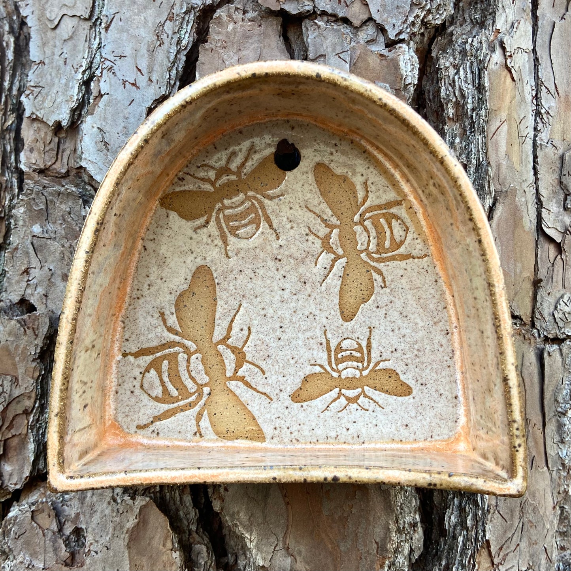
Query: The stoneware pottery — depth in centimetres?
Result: 19.3 cm
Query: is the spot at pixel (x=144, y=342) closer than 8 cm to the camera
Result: no
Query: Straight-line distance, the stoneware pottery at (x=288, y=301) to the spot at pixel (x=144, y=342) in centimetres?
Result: 4.5 cm
